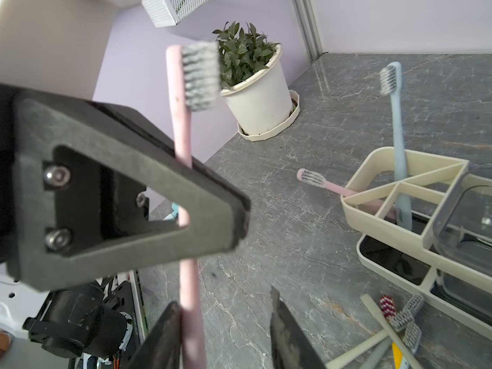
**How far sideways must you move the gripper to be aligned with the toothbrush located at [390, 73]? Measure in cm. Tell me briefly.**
Close to 13.3 cm to the right.

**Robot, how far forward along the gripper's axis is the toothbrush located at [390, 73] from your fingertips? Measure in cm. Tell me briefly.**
I'd say 14.6 cm.

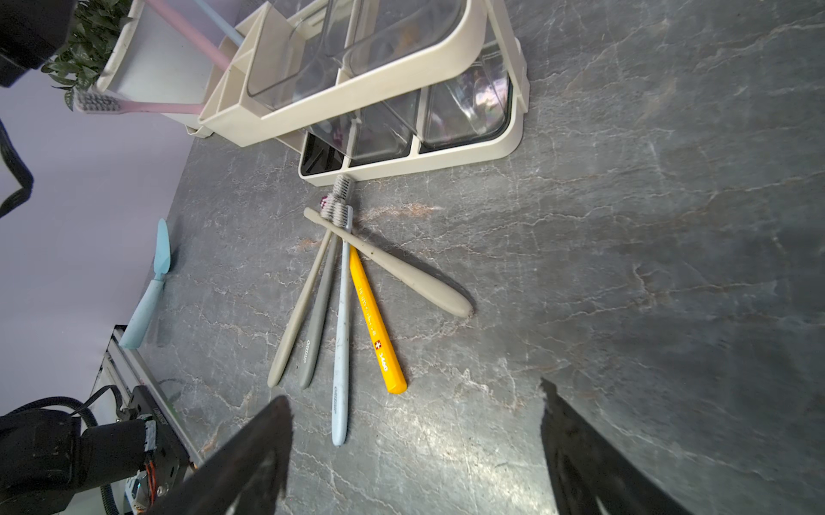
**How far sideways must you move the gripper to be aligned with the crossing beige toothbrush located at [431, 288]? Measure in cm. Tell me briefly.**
Close to 1.0 cm to the right.

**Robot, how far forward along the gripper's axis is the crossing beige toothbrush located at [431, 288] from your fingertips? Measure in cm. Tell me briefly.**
I'd say 10.9 cm.

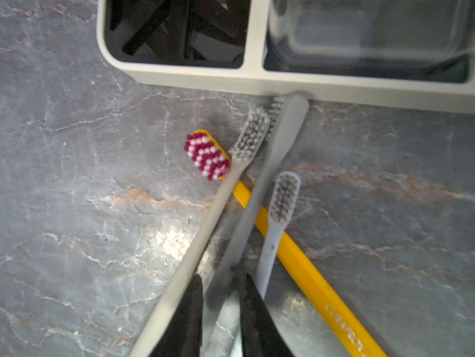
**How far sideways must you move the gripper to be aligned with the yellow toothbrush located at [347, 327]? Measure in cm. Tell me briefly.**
Close to 5.9 cm to the right.

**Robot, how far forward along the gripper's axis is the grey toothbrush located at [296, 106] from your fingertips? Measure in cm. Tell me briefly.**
I'd say 3.1 cm.

